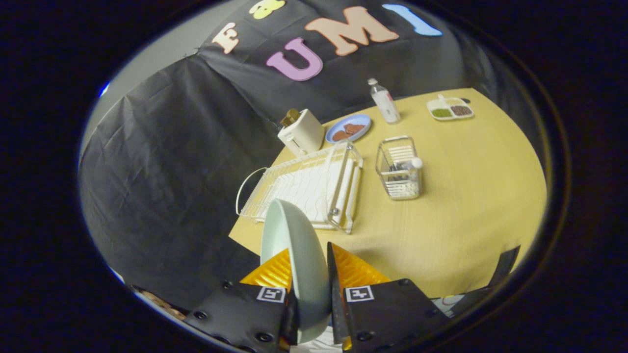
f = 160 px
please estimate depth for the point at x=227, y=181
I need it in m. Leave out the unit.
0.791
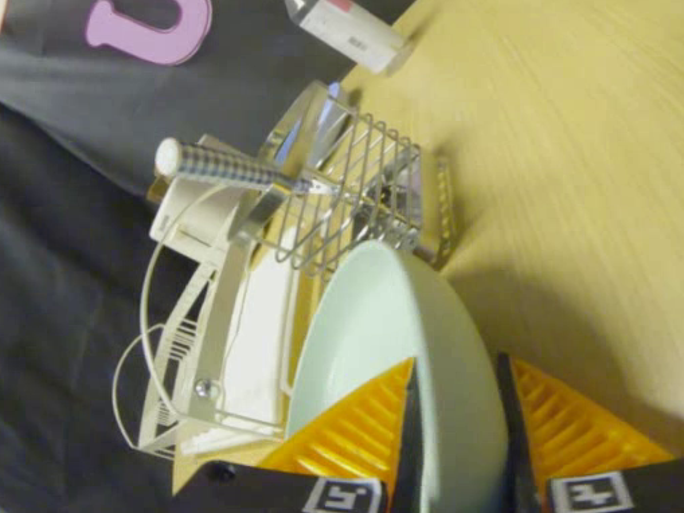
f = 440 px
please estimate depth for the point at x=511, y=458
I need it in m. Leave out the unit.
0.089
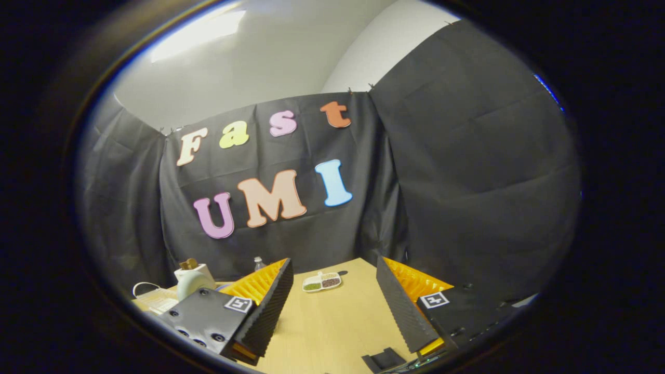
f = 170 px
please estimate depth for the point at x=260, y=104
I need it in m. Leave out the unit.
1.054
